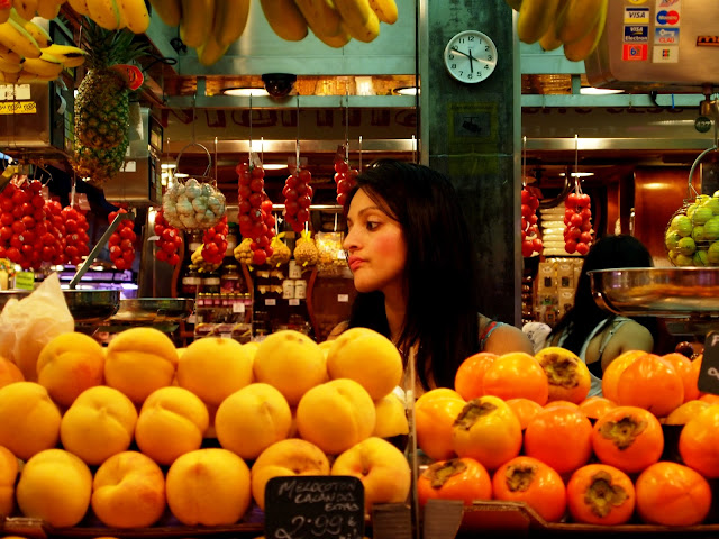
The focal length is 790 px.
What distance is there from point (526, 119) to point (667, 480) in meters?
6.36

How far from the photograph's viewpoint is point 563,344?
3443mm

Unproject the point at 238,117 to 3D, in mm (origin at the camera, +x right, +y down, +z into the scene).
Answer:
(-1083, -1366, 7047)

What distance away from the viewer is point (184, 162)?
26.7 feet

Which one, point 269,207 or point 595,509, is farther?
point 269,207

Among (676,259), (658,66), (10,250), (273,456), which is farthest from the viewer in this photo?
(10,250)

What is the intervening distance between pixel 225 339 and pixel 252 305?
760 cm

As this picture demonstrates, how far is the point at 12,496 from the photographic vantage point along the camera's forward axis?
3.55 ft

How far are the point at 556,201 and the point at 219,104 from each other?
3.72 metres

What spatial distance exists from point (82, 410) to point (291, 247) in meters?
7.78

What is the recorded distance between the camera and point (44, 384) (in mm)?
1182

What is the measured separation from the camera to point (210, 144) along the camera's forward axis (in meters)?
7.00

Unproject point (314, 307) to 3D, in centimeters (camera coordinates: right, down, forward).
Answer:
(-51, 43, 888)

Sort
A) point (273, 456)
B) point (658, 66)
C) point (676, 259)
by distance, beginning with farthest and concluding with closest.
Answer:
1. point (676, 259)
2. point (658, 66)
3. point (273, 456)

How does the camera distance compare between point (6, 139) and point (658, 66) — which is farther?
point (6, 139)

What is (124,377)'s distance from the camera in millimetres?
1167

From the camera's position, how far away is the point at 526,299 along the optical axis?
9867 millimetres

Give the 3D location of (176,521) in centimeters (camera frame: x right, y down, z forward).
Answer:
(-25, 35, 109)

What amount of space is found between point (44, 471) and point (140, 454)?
0.41ft

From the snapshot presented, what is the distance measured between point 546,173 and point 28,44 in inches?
273

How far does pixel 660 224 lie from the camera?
8.28 m

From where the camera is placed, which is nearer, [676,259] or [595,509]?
[595,509]

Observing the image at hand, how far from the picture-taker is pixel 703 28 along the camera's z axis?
99.4 inches
